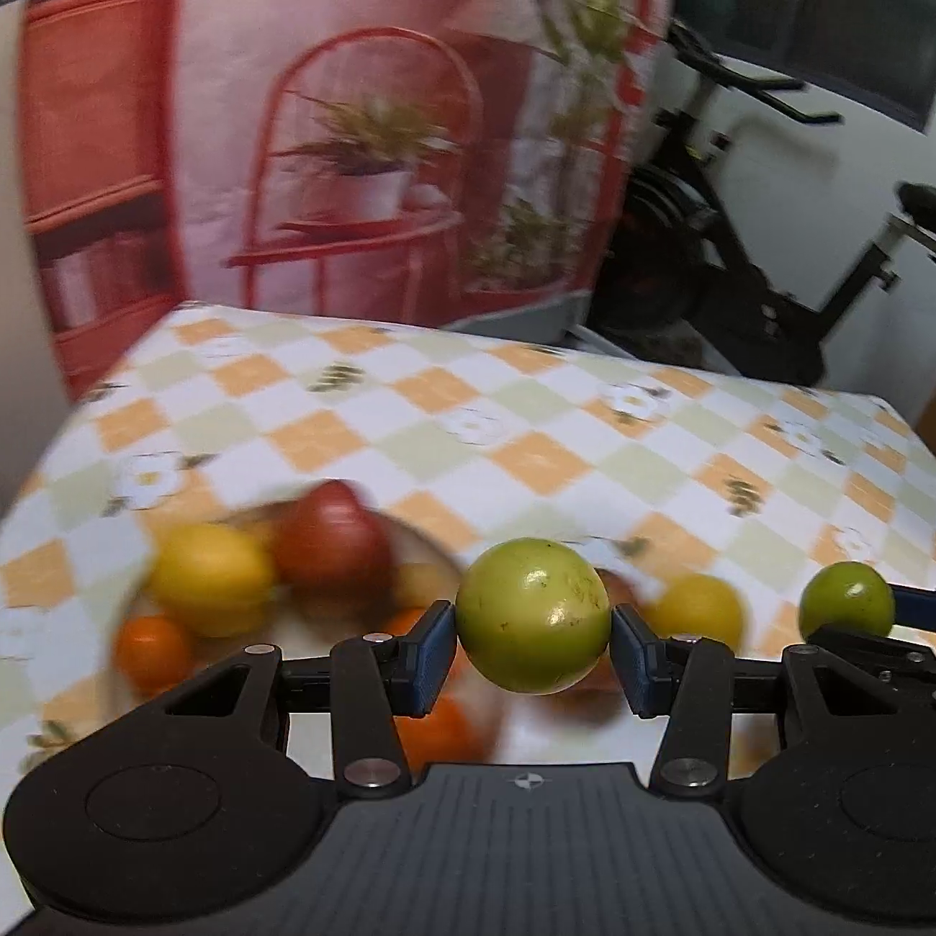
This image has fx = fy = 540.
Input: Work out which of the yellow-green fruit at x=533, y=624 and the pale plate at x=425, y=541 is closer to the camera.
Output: the yellow-green fruit
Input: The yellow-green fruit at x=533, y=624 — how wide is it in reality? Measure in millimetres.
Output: about 42 mm
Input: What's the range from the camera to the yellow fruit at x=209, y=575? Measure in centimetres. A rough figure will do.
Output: about 20 cm
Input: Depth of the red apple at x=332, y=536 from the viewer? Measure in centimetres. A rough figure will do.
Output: about 22 cm
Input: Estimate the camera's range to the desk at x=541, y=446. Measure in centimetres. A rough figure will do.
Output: about 39 cm
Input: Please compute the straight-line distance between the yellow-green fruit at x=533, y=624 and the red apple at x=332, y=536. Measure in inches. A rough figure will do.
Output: about 5 in
